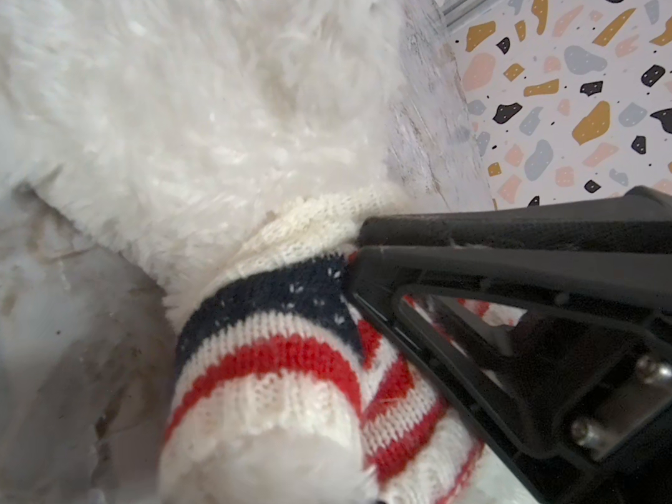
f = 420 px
The spot at pixel (500, 21) nearer to the lens than the spot at pixel (237, 99)? (yes/no)
No.
Which is at a greater distance from the camera, the spot at pixel (17, 23) or the spot at pixel (668, 164)?
The spot at pixel (668, 164).
What is the depth value of the spot at pixel (286, 382), in m?
About 0.082 m.
Let me know the depth of the spot at pixel (203, 445). Give it in m.
About 0.076 m.
What is the depth value of the spot at pixel (611, 388), in m?
About 0.108 m.
